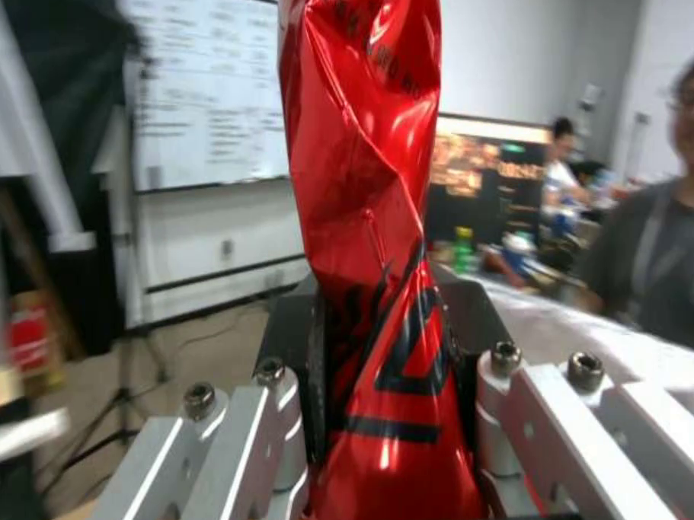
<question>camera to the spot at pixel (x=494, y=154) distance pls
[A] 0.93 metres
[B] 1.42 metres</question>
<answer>[B]</answer>
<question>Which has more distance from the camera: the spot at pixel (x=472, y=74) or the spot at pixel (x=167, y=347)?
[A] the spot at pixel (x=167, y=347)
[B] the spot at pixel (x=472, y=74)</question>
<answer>[B]</answer>
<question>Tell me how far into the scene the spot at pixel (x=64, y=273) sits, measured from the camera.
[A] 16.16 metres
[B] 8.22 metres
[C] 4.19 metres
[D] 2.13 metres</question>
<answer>[D]</answer>
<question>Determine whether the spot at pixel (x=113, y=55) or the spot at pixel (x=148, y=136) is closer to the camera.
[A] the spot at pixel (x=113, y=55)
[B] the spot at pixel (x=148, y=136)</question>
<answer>[A]</answer>
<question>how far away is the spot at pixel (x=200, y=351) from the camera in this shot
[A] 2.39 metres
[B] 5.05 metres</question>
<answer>[A]</answer>
